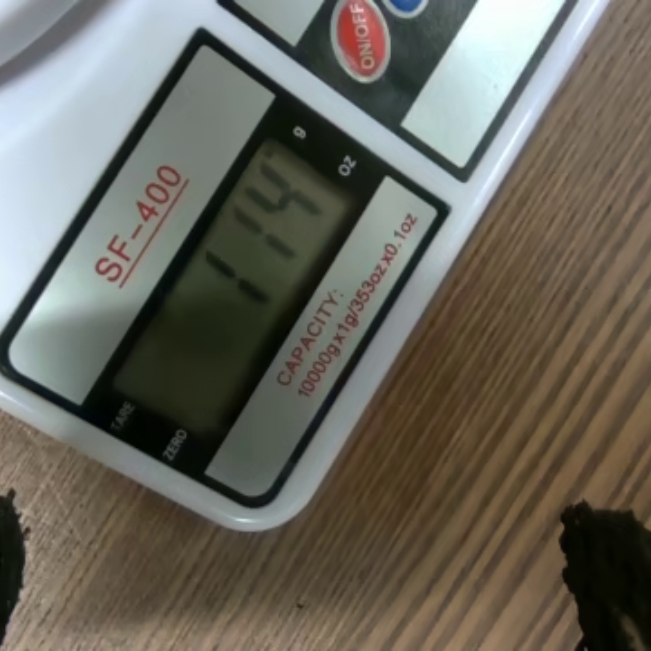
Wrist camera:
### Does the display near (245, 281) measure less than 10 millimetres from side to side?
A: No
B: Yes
A

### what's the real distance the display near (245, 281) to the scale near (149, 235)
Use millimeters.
18 millimetres

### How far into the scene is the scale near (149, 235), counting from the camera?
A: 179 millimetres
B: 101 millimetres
B

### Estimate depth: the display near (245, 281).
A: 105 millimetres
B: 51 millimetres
A

